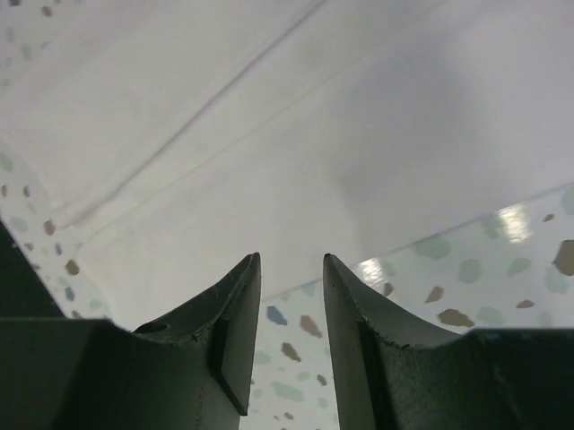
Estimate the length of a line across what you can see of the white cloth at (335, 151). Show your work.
Actual size ≈ 10.4 cm
Opposite edges: (312, 92), (375, 255)
Apparent size = √((375 - 312)² + (255 - 92)²) = 175 px
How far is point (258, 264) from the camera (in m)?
0.137
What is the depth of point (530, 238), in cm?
18.7
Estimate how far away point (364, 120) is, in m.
0.194
